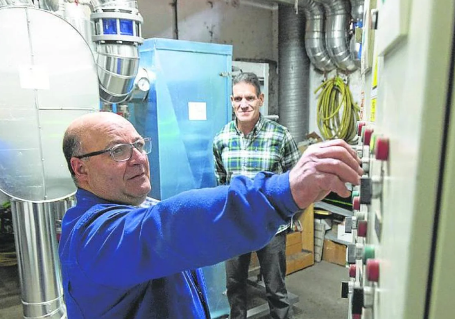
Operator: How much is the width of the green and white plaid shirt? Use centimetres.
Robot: 54
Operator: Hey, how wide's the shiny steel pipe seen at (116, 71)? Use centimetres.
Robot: 23
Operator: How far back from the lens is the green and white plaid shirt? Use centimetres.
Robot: 337
